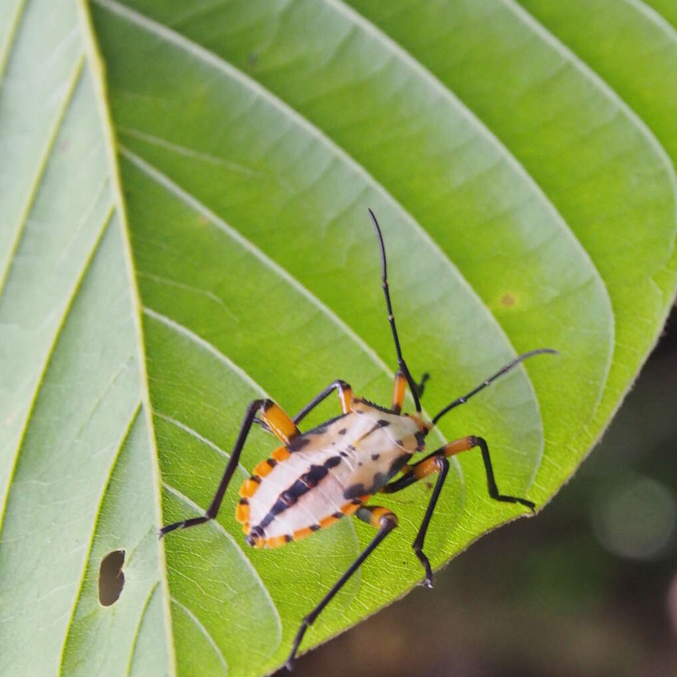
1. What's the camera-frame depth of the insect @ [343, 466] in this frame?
4.4 in
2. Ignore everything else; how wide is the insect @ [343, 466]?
0.7 in
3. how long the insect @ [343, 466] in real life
1.4 in
